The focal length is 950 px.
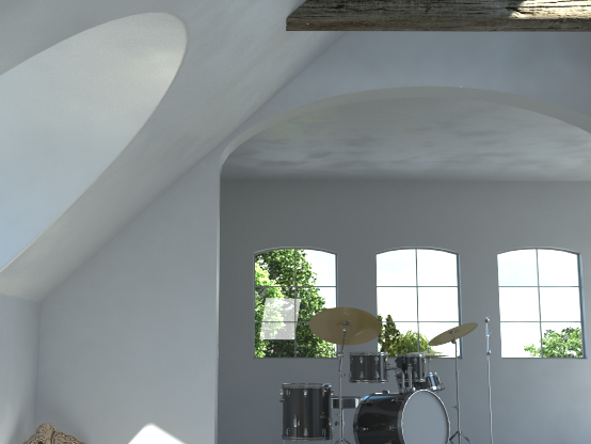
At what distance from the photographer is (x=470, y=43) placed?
228 inches

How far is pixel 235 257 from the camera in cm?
1075

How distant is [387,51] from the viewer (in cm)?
577

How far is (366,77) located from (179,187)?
4.32 ft

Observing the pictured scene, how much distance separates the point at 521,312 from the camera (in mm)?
10852

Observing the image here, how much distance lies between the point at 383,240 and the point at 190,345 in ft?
18.3

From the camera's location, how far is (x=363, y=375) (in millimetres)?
8313

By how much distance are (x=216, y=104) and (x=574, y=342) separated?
7253mm

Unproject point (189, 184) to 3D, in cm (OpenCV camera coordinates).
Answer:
(-63, -23, 563)

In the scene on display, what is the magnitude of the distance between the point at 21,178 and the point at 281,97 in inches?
75.4

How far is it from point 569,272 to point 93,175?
7805mm

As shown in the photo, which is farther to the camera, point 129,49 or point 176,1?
point 129,49

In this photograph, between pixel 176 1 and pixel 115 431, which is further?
pixel 115 431

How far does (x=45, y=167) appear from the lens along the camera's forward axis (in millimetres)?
4274

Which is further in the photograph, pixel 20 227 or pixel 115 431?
pixel 115 431

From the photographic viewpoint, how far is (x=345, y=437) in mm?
10517

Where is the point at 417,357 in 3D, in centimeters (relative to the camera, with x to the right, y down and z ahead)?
(111, 122, 869)

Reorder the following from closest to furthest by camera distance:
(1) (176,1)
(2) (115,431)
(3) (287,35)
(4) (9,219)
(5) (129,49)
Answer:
1. (1) (176,1)
2. (5) (129,49)
3. (4) (9,219)
4. (3) (287,35)
5. (2) (115,431)

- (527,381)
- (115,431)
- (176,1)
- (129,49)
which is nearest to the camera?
(176,1)

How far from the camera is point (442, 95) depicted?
19.5 feet

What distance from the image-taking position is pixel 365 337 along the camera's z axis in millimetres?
8348

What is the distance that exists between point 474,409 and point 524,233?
2.05 meters

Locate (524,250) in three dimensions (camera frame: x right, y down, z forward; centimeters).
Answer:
(263, 32, 1094)
